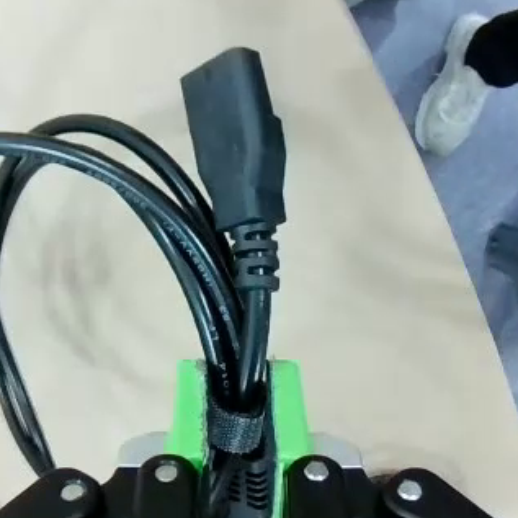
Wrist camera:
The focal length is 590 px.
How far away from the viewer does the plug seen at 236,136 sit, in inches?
roughly 5.7 in

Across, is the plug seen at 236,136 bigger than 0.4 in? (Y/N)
Y

